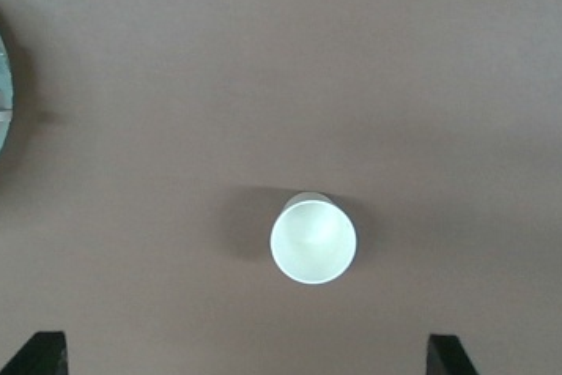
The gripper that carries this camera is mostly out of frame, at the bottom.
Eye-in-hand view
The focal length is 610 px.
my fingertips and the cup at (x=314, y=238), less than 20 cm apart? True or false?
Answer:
false
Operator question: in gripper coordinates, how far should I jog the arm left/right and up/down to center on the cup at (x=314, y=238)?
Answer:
right by 3.6 cm / down by 6.7 cm
